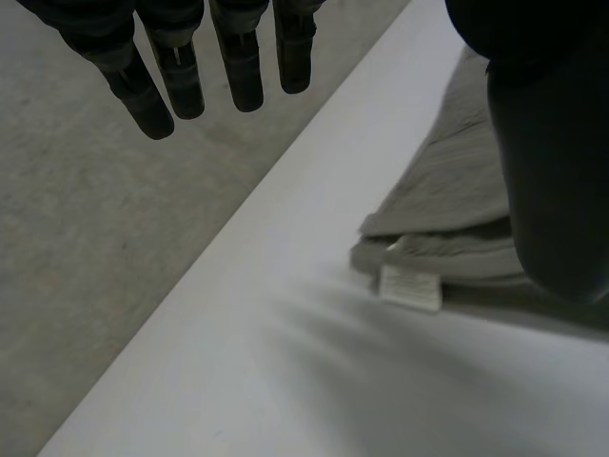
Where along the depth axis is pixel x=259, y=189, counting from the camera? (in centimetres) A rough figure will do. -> 64 centimetres
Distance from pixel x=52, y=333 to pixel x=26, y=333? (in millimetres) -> 31 millimetres
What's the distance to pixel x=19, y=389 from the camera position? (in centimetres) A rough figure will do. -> 51 centimetres
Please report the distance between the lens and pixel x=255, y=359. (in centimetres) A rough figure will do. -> 34 centimetres
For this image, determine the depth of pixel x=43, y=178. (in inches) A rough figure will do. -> 20 inches
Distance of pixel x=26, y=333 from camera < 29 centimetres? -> no
